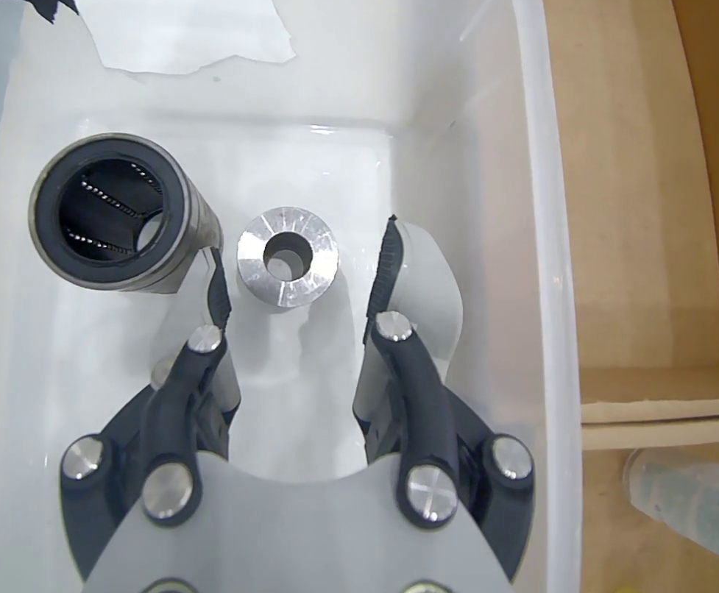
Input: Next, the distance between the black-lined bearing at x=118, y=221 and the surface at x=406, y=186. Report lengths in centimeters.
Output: 13.9
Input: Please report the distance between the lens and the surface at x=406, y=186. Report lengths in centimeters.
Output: 18.4
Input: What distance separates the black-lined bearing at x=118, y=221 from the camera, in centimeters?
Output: 13.7
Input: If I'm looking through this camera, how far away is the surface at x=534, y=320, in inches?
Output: 4.1
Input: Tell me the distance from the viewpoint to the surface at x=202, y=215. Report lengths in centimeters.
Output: 12.0
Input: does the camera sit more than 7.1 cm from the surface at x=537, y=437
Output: Yes
